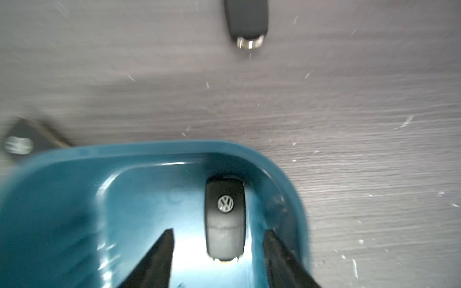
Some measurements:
[INFO] spatial distance the bench located at x=349, y=100 to the key located at x=225, y=211: 14.6 cm.
[INFO] the bench located at x=349, y=100 camera depth: 14.8 cm.
[INFO] distance from camera to the key located at x=225, y=211: 12.2 cm.
[INFO] the key located at x=225, y=211 grip opening: 3.1 cm.
